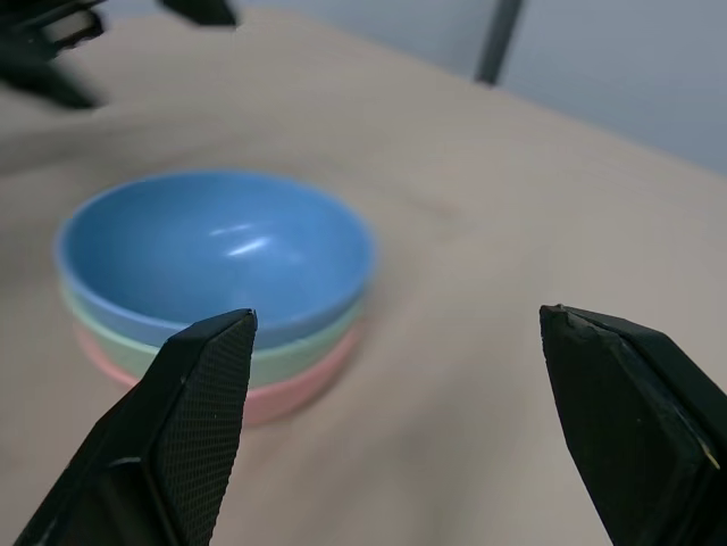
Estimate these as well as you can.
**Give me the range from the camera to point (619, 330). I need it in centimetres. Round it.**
About 7 cm

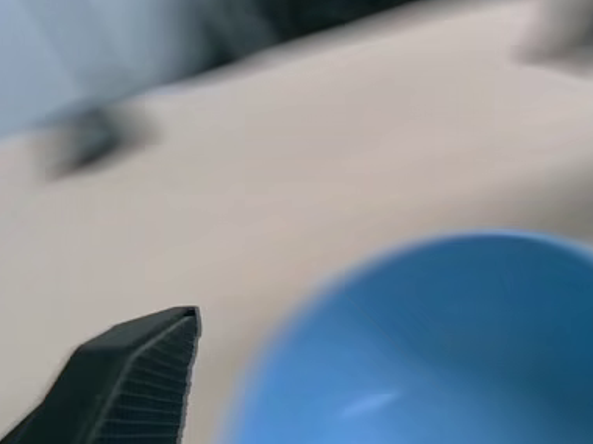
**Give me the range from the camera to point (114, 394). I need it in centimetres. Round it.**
About 7 cm

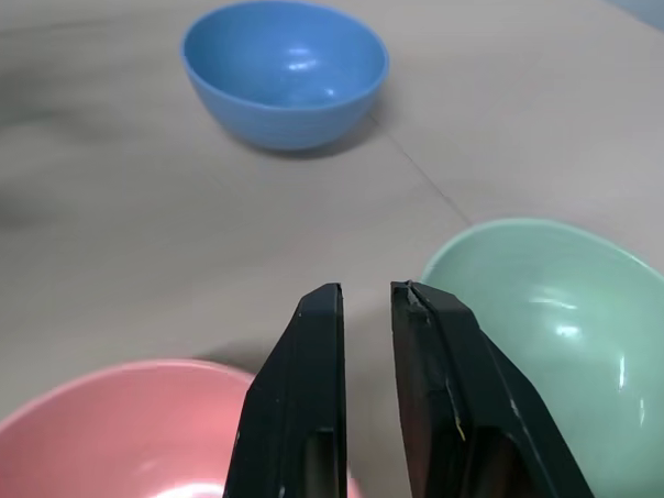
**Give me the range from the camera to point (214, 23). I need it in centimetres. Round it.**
About 28 cm

